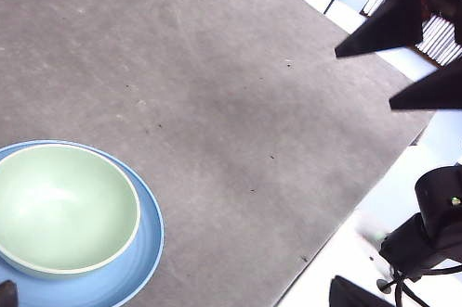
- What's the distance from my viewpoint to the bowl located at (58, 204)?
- approximately 433mm
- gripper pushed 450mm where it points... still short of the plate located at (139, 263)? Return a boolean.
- false
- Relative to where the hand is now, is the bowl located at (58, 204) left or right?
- left
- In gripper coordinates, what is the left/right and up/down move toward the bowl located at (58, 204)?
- left by 121mm, down by 96mm
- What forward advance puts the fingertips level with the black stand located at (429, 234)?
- approximately 316mm
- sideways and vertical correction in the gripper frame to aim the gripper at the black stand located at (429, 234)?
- right by 280mm, down by 140mm
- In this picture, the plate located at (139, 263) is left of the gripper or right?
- left
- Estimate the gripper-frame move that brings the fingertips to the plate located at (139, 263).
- left by 36mm, down by 143mm, forward by 256mm
